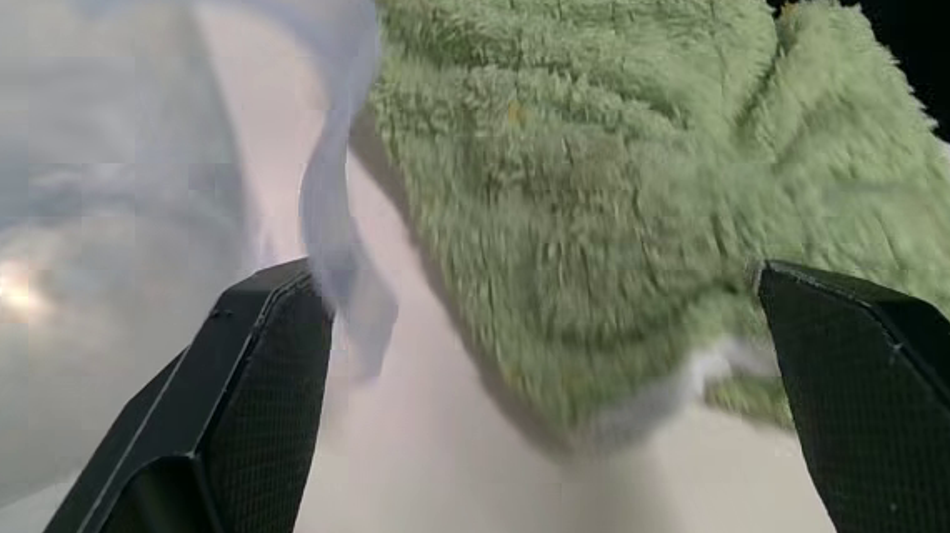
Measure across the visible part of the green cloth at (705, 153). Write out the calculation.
Physical size ≈ 12.1 cm
Edges: (411, 212), (922, 110)
Size in the image = √((922 − 411)² + (212 − 110)²) = 521 px
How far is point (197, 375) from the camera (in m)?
0.065
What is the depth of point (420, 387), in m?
0.134
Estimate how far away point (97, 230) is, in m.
0.166
